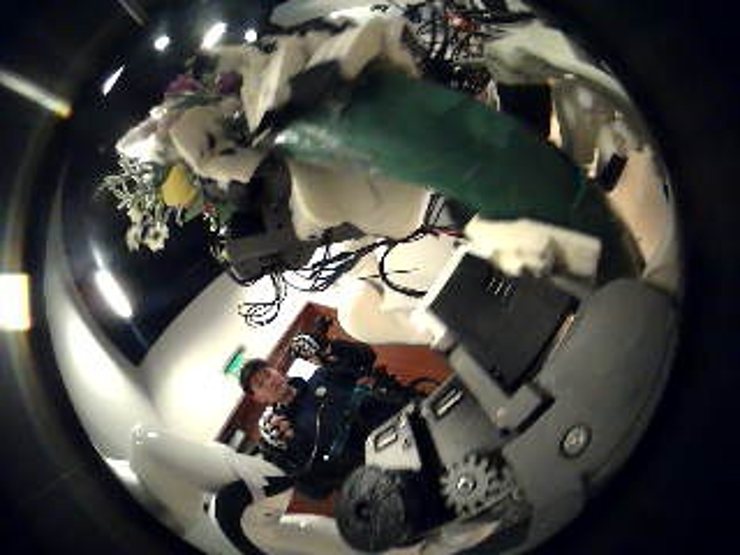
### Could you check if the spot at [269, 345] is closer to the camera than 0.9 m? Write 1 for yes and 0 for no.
0

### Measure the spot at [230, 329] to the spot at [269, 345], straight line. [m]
Roughly 0.57 m.

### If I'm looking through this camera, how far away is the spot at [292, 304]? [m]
Roughly 1.95 m.

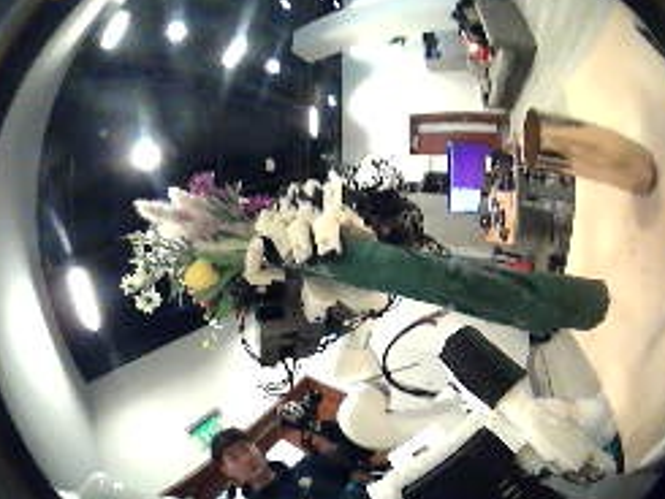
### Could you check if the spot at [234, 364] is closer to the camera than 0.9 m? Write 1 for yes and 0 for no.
0

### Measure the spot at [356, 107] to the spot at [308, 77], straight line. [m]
Roughly 1.23 m.

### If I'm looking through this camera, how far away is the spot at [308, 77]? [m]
Roughly 3.27 m.

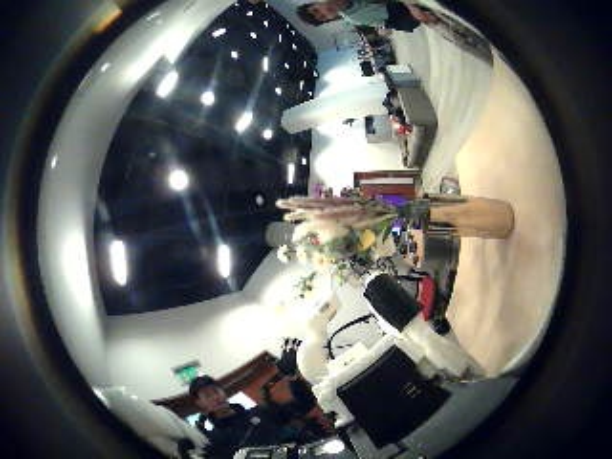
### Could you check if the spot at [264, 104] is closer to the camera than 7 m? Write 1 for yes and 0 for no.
1

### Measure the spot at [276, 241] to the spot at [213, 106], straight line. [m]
Roughly 3.42 m.

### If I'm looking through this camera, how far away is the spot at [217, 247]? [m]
Roughly 2.68 m.

